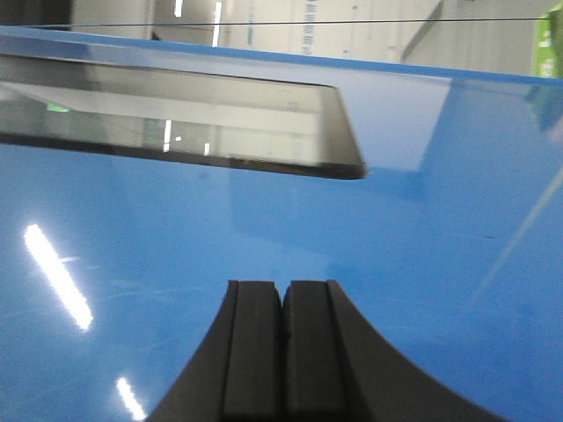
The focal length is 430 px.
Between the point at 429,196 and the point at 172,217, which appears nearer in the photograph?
the point at 172,217

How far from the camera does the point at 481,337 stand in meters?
0.192

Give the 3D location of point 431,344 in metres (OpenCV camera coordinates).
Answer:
(0.065, 0.064, 0.186)

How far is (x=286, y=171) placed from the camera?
311 mm

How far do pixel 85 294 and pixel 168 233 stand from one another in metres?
0.055

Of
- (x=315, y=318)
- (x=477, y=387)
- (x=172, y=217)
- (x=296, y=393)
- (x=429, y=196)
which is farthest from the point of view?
(x=429, y=196)

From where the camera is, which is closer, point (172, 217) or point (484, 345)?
point (484, 345)

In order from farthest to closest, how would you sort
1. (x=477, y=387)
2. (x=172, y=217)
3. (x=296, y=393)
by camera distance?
(x=172, y=217) > (x=477, y=387) > (x=296, y=393)

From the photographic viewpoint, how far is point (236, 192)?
0.280 m

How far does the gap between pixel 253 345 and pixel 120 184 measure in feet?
0.717

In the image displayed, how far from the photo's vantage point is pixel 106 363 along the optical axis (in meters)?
0.168

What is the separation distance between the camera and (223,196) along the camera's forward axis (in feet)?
0.900

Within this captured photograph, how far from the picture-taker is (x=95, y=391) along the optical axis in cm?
15.9

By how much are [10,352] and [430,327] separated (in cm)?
17.6

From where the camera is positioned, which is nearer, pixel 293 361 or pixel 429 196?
pixel 293 361

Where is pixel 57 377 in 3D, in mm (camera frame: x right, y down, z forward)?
(-84, 69, 164)

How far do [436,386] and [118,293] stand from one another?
16.2 centimetres

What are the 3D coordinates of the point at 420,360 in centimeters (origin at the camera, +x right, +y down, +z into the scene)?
(5.8, 6.8, 17.8)

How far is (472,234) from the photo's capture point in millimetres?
258

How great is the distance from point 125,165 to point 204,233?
3.81 inches

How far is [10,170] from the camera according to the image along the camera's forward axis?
0.939 feet

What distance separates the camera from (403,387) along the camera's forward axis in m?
0.071
